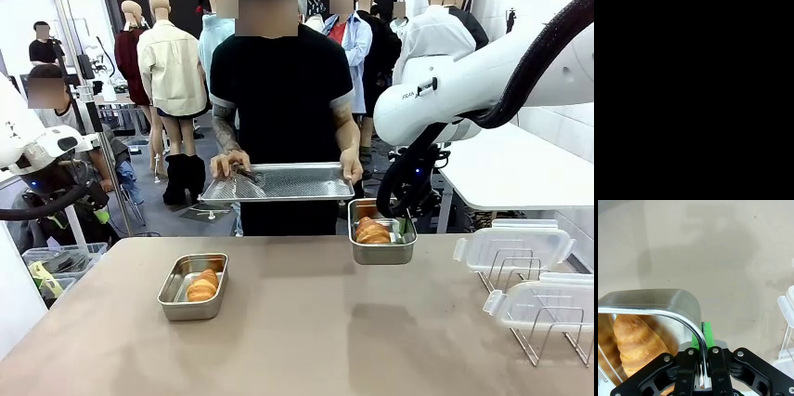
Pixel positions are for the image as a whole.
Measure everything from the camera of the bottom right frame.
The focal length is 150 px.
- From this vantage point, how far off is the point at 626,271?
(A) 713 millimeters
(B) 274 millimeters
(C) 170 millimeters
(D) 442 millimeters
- B
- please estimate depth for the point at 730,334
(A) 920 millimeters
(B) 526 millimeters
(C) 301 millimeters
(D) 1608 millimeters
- C
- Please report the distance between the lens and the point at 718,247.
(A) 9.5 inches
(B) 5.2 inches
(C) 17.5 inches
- A
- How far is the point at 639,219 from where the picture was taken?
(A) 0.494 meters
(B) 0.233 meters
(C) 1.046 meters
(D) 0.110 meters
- B
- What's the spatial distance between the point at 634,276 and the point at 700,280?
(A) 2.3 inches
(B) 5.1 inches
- B
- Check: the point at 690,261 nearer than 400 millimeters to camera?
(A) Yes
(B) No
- A
